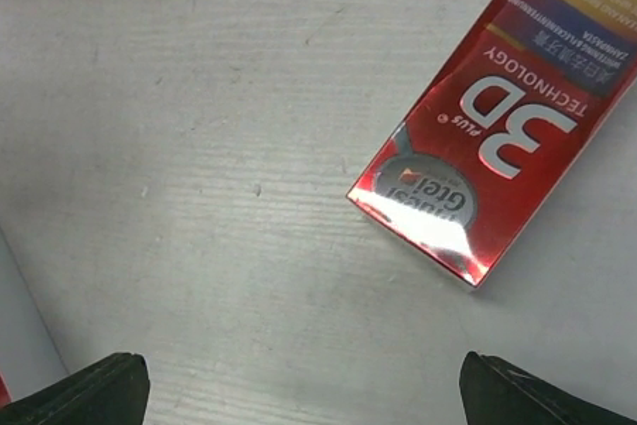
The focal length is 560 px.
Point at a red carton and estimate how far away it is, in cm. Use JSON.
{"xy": [579, 20], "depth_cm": 18.0}
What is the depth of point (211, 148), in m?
0.249
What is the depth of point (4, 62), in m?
0.272
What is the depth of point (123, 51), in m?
0.259
